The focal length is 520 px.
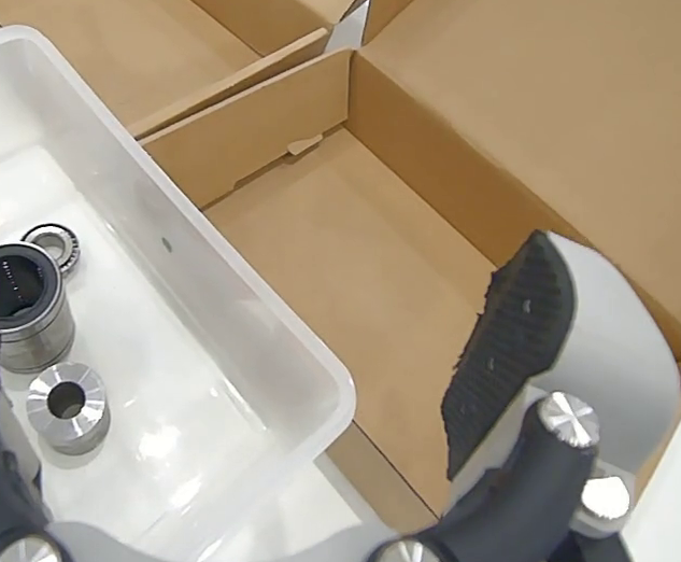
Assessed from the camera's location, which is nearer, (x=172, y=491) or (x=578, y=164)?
(x=172, y=491)

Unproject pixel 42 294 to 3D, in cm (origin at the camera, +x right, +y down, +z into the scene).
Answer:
(-14.9, 0.8, 23.9)

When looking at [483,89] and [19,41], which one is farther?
[483,89]

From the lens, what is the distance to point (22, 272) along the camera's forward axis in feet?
0.824

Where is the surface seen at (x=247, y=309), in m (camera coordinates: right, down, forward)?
(-0.048, 0.014, 0.263)

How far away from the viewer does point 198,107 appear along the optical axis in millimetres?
323

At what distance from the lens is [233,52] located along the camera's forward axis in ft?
1.436

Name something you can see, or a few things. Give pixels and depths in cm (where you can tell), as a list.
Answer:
- short bushing [64,405]: 24.8 cm
- flat bearing ring [56,244]
- tall cylindrical bearing [18,313]

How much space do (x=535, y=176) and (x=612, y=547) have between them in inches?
12.33

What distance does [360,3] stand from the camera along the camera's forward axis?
0.388 m

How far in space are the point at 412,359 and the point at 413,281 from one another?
5.8 centimetres

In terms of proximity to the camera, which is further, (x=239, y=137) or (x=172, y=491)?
(x=239, y=137)

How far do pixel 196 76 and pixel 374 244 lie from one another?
0.686 feet

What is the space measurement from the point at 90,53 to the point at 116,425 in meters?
0.307

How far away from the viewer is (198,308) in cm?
30.9

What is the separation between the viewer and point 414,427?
34.2 centimetres

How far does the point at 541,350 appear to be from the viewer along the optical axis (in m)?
0.092

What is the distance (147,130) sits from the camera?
300 mm
